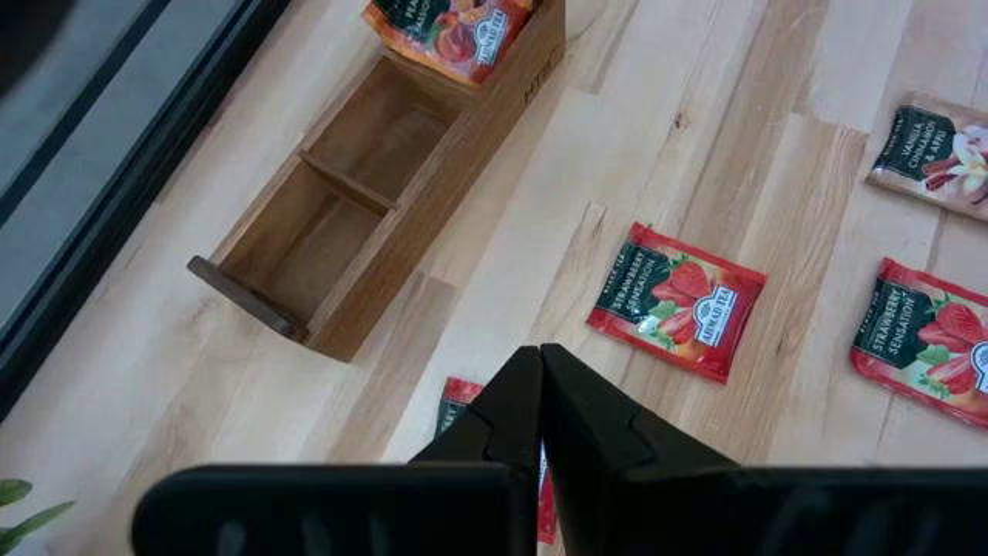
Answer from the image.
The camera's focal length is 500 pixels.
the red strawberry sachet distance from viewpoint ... 10.5 inches
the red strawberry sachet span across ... 2.9 inches
